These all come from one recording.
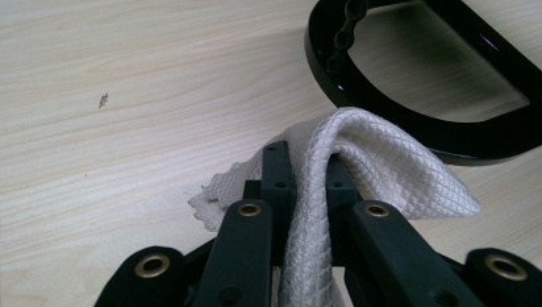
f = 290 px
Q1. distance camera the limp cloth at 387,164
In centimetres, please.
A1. 11.6

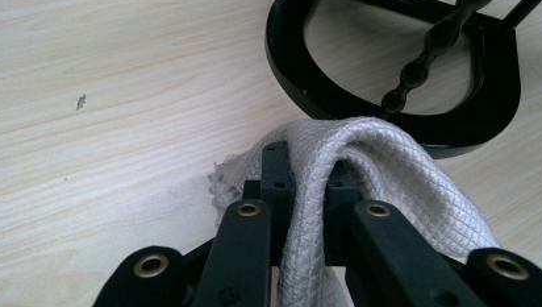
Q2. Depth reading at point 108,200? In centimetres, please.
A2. 20.4

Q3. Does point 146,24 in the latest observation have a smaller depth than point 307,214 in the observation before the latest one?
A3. No

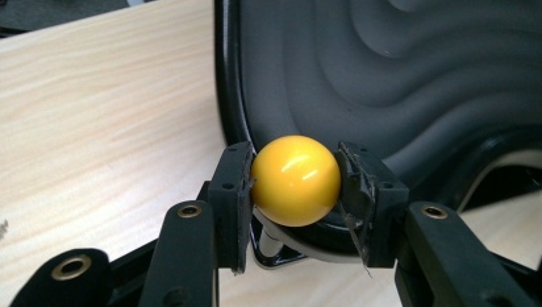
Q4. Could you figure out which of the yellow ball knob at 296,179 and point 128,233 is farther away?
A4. point 128,233

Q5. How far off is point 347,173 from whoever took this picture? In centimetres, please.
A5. 9.2

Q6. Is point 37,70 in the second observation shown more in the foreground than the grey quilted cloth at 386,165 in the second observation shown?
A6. No

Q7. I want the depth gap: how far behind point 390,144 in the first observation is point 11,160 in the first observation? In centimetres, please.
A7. 10.6

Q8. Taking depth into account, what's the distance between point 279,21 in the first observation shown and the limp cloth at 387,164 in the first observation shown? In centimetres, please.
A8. 25.9

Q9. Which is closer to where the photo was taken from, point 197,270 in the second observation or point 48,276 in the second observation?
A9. point 197,270 in the second observation

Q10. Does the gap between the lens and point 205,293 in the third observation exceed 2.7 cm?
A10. Yes

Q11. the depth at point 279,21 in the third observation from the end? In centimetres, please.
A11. 32.2

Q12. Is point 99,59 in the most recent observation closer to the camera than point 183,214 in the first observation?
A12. No

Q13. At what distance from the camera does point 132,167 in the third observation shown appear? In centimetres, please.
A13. 24.2

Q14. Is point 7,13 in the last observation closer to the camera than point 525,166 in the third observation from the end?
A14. No

